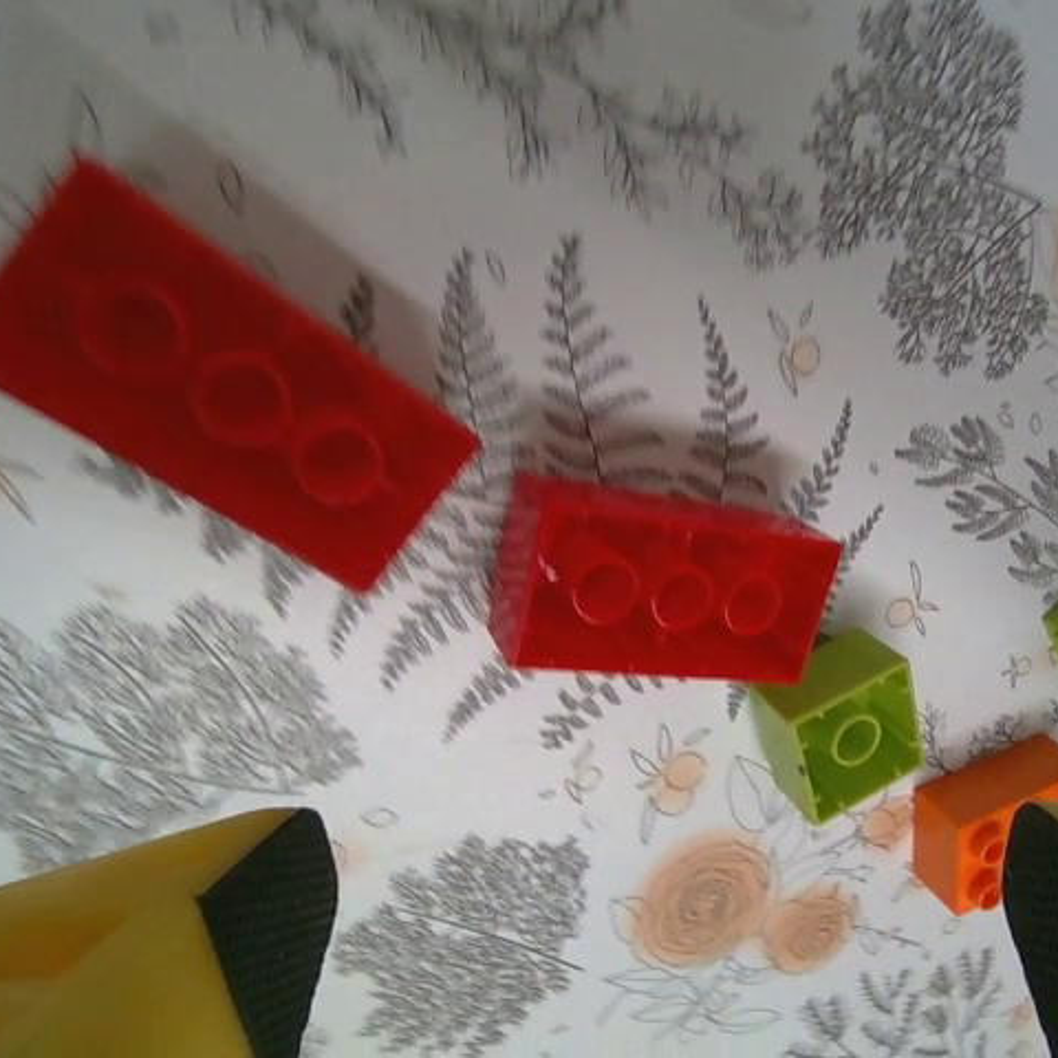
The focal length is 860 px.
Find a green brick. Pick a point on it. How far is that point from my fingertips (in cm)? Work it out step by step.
Where the fingertips would meet: pixel (667, 844), depth ≈ 9.4 cm
Green brick: pixel (847, 719), depth ≈ 19.1 cm
Forward = object depth - fingertip depth = 19.1 - 9.4 = 9.7 cm
Right of the fingertips ≈ 4.2 cm
Down from the fingertips ≈ 0.8 cm
Total distance = √(forward² + right² + down²) = √(9.7² + 4.2² + 0.8²) = 10.6 cm
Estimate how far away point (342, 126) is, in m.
0.135
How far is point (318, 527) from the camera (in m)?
0.131
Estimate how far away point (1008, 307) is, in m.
0.199
